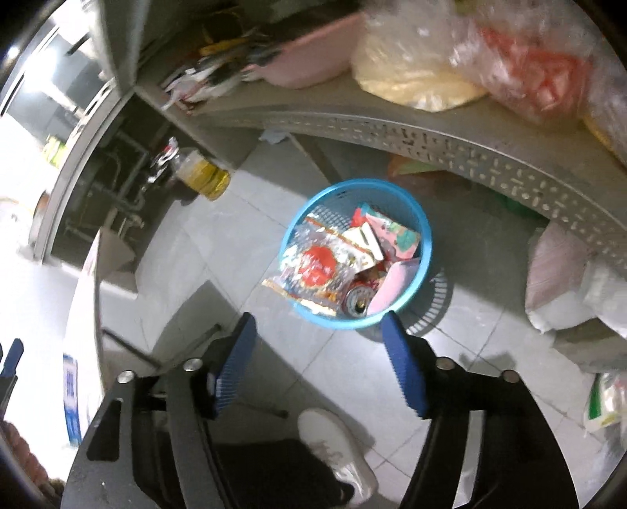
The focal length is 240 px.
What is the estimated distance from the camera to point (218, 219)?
0.965 metres

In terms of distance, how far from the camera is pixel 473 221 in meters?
0.481

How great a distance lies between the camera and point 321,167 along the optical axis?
1.971 ft

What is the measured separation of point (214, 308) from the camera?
770 mm

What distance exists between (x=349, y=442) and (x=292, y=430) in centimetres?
16.7

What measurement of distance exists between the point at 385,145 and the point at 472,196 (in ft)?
1.191

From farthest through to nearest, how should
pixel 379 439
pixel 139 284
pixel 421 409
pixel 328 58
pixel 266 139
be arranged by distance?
pixel 139 284 > pixel 266 139 > pixel 379 439 > pixel 328 58 > pixel 421 409

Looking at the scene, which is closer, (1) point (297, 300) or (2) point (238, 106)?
(1) point (297, 300)

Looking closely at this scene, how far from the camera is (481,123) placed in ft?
0.572

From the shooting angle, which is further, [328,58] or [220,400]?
[328,58]

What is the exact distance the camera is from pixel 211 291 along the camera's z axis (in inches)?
32.00

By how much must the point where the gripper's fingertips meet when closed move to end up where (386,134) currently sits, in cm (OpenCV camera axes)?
(7.8, -18.5, 12.8)

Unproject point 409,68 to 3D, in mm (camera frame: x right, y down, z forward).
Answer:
(98, -210, 193)

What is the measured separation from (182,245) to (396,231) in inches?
41.32

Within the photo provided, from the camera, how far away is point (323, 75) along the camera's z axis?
0.315 m

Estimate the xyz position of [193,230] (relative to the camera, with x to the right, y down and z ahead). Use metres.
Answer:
(-0.617, -0.129, 1.048)

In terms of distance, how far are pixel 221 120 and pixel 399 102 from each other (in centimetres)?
58.5

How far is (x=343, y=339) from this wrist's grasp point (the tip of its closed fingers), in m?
0.427

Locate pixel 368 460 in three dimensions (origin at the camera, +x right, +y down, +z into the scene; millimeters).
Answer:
(105, 450, 385)

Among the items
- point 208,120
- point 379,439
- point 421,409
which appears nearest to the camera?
point 421,409

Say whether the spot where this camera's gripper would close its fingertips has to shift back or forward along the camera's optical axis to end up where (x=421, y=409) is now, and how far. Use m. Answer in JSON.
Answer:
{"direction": "back", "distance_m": 0.067}

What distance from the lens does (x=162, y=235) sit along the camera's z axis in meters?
1.242

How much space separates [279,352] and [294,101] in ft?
1.863

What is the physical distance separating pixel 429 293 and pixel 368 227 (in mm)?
218

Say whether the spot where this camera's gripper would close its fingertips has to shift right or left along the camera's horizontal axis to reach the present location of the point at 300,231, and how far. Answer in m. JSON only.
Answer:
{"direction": "left", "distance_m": 0.039}

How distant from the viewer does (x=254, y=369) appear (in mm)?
601

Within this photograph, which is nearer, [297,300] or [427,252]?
[427,252]
